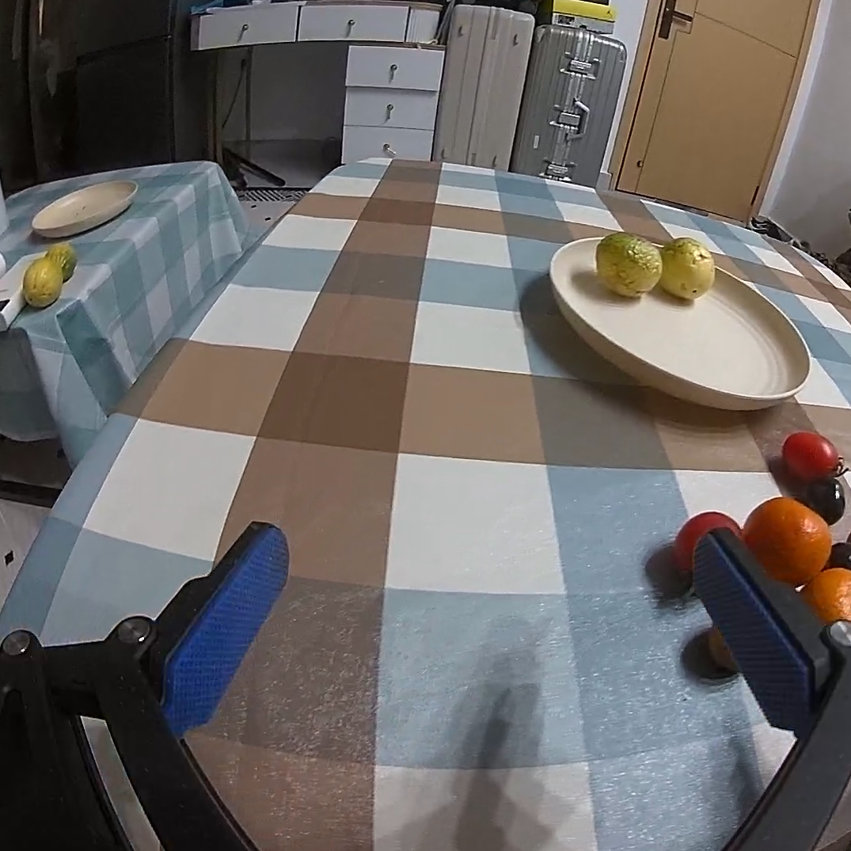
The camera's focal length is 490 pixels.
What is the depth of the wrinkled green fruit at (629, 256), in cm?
35.0
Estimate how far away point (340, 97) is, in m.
1.878
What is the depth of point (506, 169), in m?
1.743
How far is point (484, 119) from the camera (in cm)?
160.1
